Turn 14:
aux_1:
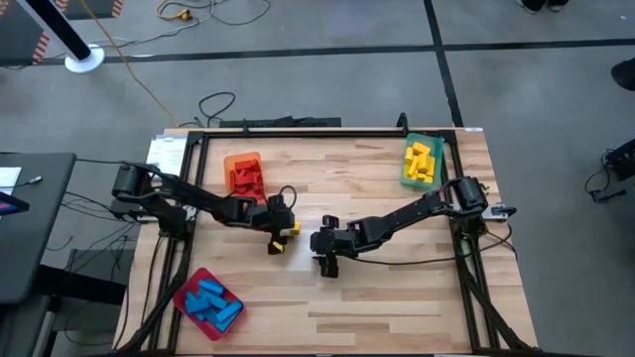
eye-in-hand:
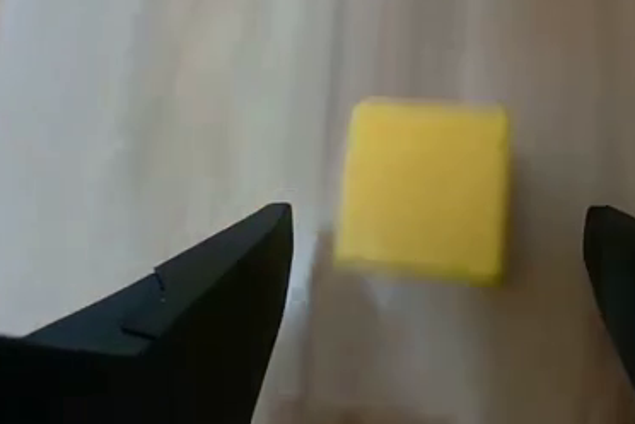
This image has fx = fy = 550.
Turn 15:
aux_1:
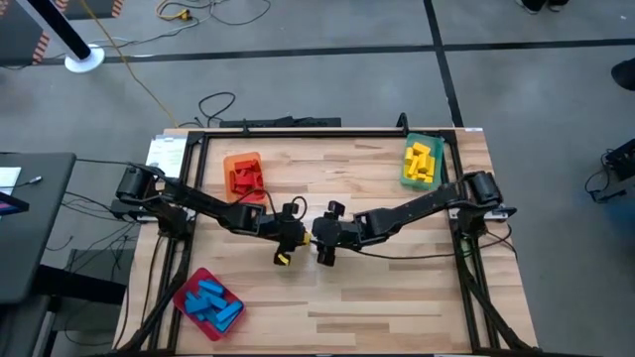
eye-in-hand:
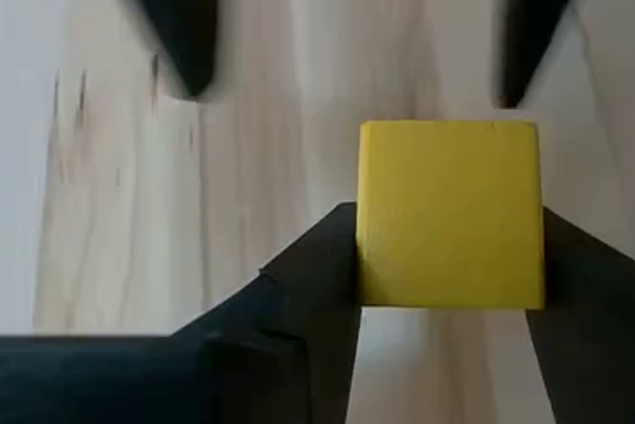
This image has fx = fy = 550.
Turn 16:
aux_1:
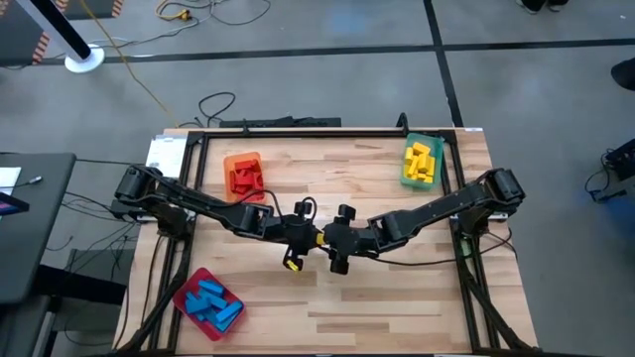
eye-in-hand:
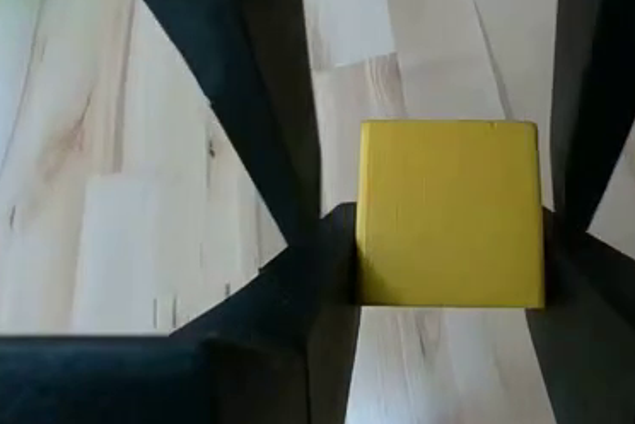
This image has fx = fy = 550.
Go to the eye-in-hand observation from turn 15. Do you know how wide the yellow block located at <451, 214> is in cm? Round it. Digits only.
3
